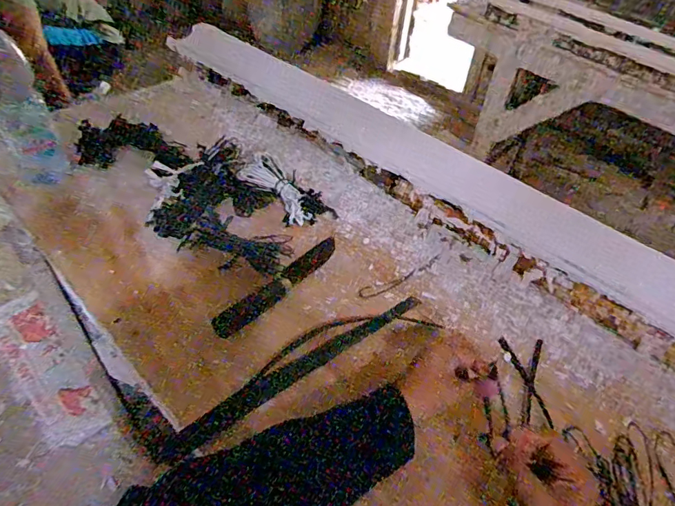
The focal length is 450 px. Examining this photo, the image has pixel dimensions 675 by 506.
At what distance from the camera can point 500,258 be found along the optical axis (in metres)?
0.629

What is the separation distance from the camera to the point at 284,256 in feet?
1.971

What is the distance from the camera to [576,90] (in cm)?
130.1

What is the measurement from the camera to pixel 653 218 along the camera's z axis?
4.239 ft

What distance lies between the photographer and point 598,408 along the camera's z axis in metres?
0.493

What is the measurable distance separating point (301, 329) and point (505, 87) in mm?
1239

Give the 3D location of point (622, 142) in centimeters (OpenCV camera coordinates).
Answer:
(82.8, -32.0, 128.3)

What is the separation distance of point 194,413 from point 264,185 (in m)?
0.345

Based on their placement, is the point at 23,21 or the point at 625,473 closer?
the point at 625,473

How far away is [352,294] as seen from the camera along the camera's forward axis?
58.2 centimetres

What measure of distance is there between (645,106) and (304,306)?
3.840 feet

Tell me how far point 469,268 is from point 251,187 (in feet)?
1.109

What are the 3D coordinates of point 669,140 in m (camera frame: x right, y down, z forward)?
(0.902, -0.306, 1.201)

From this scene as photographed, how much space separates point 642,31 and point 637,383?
1.266 meters

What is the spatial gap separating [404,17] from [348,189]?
7.252ft

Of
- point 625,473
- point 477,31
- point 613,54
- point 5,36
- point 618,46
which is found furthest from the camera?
point 477,31

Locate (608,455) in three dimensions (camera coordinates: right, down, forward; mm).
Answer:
(279, 209, 456)

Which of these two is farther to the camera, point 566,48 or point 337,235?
point 566,48

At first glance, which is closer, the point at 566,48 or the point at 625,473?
the point at 625,473

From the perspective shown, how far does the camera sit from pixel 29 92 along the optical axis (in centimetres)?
60.9

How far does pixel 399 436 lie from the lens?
46.0 cm

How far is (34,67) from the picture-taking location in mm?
599

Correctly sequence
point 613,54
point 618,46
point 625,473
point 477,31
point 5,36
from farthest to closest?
point 477,31, point 618,46, point 613,54, point 5,36, point 625,473
